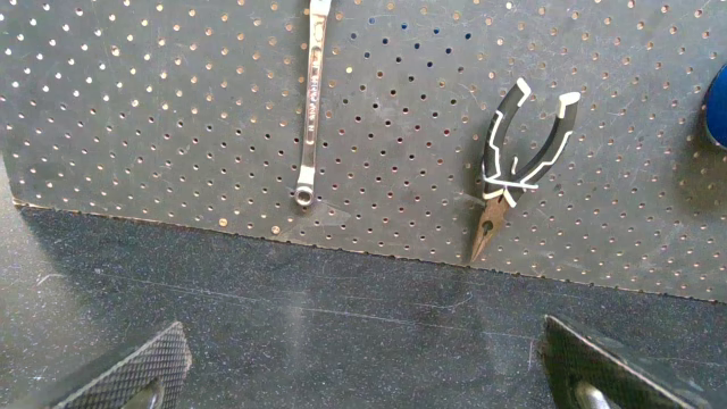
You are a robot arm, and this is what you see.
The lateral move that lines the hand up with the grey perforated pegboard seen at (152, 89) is 19.3 centimetres to the left.
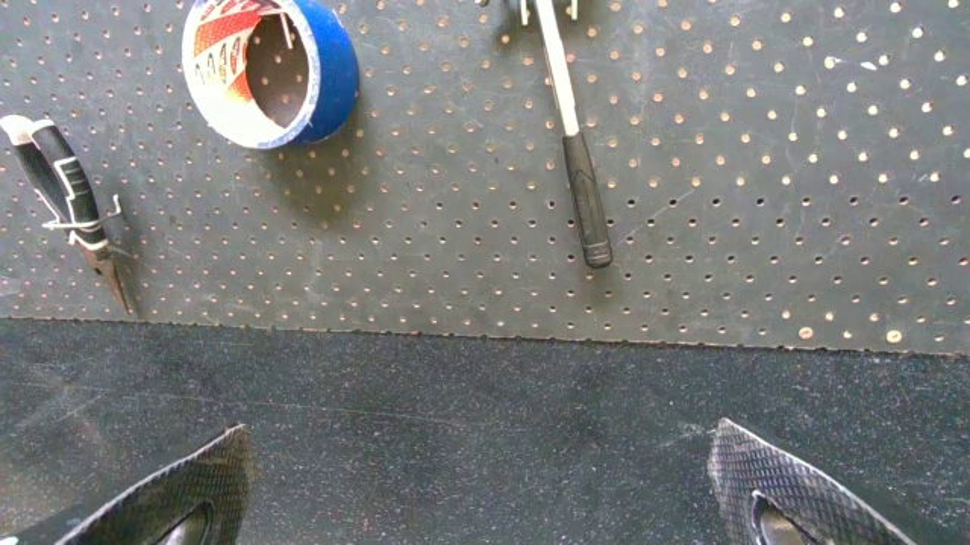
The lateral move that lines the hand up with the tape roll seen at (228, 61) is 16.6 centimetres to the left.
